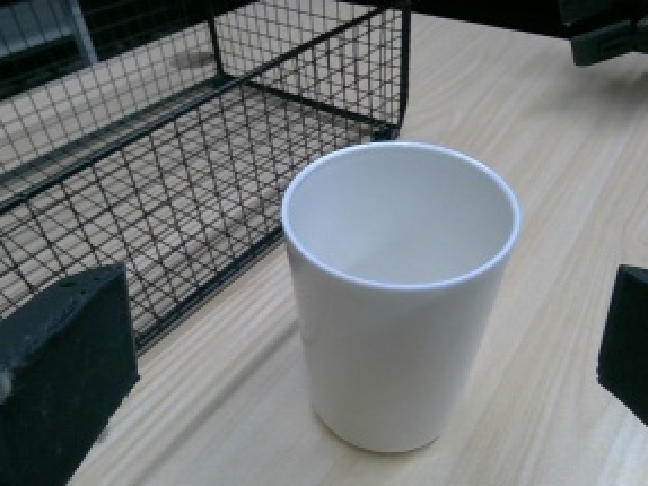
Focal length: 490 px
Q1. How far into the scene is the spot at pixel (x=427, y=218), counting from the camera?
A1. 0.189 meters.

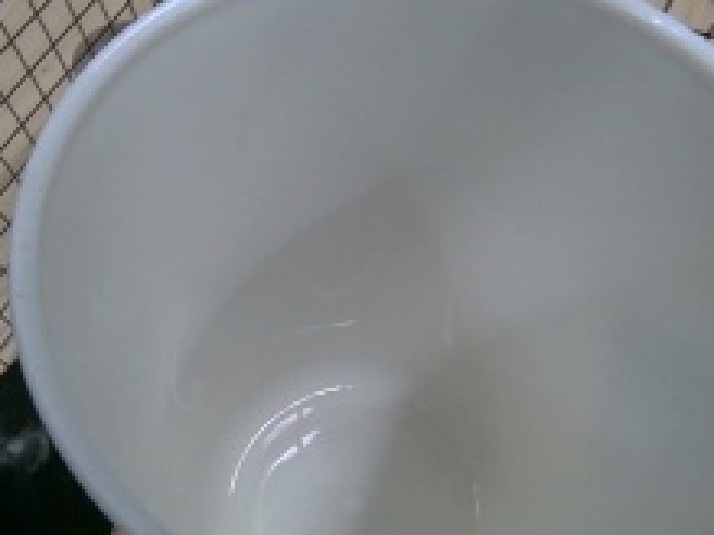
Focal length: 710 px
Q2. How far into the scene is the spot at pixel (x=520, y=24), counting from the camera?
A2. 0.069 meters.

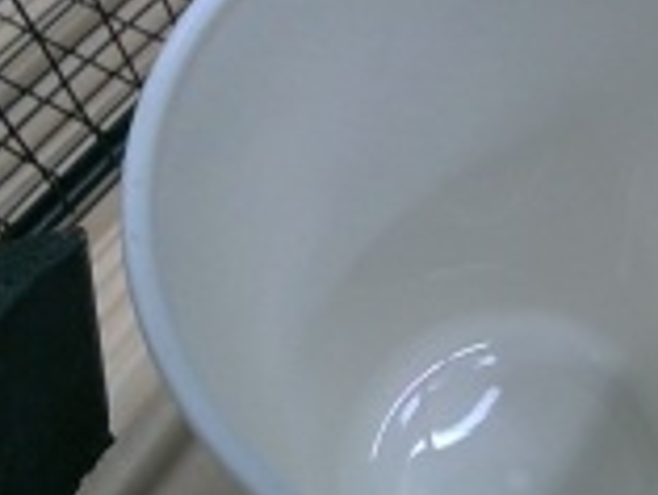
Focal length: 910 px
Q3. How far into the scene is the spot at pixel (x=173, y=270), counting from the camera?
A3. 0.075 meters.

